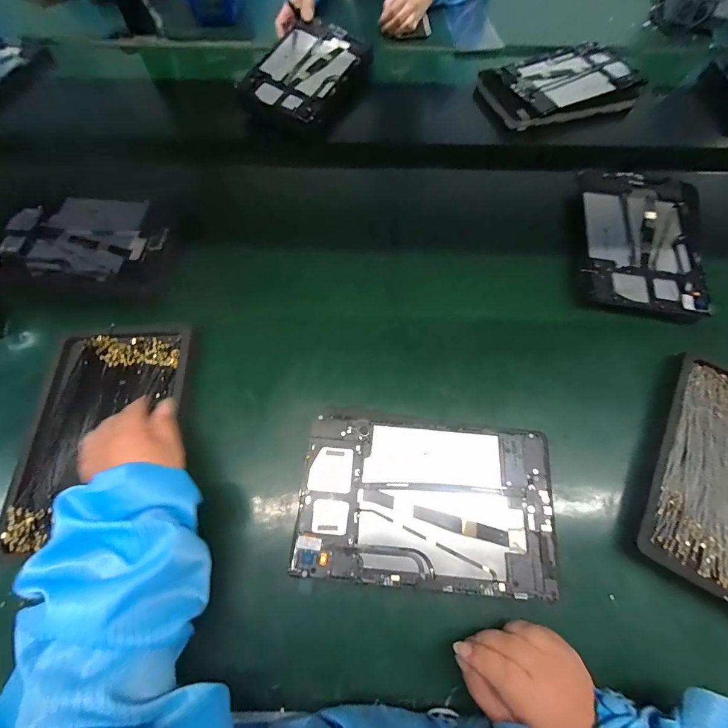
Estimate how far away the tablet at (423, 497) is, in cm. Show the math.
Opposite edges: (299, 493), (554, 519)
Real span ≈ 25.1 cm
Span in pixels = √((554 - 299)² + (519 - 493)²) = 256 px
Focal length ≈ 360 px
Depth = focal length × real span / span in pixels = 360 × 25.1 / 256 = 35.3 cm
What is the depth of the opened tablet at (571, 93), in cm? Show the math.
Opposite edges: (484, 101), (639, 73)
Real span ≈ 28.6 cm
Span in pixels = √((639 - 484)² + (101 - 73)²) = 158 px
Depth = focal length × real span / span in pixels = 360 × 28.6 / 158 = 65.2 cm
